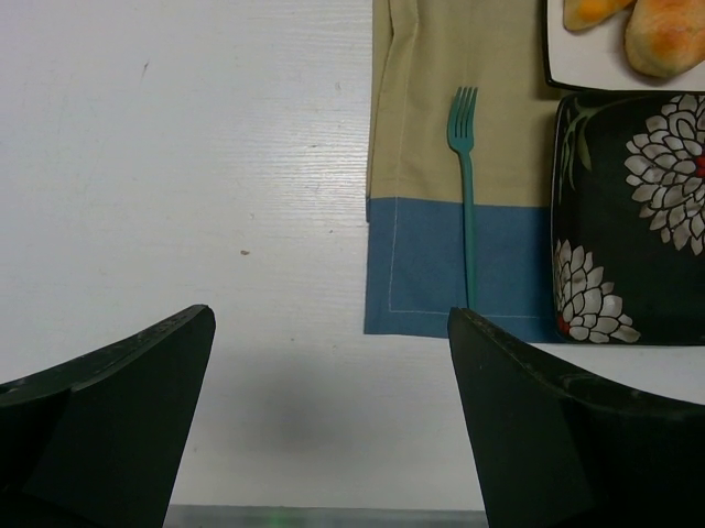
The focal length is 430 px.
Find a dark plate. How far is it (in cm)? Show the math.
Location: (628, 204)
Opposite edges: (628, 92), (628, 343)
Size in the image = 343 − 92 = 251 px
True size ≈ 19.2 cm
Depth = focal length × true size ÷ size in the image = 430 × 19.2 ÷ 251 = 32.9 cm
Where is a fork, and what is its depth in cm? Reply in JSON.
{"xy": [461, 140], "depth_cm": 34.2}
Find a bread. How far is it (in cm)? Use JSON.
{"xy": [664, 39], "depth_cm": 30.5}
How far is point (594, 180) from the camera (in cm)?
33.9
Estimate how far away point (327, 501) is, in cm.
35.2
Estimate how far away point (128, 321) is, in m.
0.348
